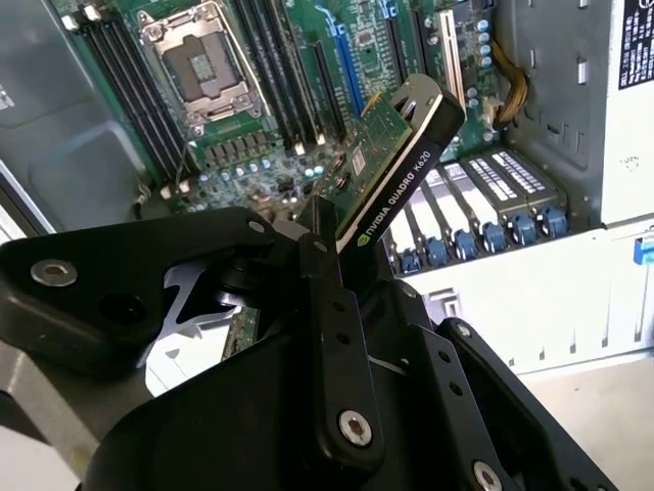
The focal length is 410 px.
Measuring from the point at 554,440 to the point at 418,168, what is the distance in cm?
8.4

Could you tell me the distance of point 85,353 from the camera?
0.061 meters

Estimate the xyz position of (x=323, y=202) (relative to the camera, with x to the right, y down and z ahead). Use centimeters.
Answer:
(-0.1, -1.5, 14.4)

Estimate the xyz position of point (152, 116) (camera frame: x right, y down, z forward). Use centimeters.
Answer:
(-15.2, -11.3, 35.3)

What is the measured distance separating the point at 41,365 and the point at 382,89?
33.3 centimetres

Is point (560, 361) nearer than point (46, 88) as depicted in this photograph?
No

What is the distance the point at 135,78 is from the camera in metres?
0.337

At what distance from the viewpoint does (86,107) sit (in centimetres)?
32.4

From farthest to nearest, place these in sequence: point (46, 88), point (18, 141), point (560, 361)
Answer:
point (560, 361), point (46, 88), point (18, 141)

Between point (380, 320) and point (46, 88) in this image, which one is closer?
point (380, 320)

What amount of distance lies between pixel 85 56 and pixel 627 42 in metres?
0.373

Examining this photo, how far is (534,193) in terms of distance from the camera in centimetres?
28.7

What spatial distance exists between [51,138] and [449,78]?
303 mm

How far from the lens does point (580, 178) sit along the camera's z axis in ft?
0.836

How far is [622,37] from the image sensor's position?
194 mm

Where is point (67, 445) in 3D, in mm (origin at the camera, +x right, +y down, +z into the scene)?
(-37, 29, 58)

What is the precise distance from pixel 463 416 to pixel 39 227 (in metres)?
0.268

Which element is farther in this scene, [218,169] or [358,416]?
[218,169]

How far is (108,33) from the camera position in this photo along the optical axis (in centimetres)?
31.8

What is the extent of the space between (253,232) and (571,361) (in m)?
0.585

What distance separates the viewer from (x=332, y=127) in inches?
14.11

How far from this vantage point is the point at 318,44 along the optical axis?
318mm

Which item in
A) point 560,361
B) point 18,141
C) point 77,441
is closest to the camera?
point 77,441
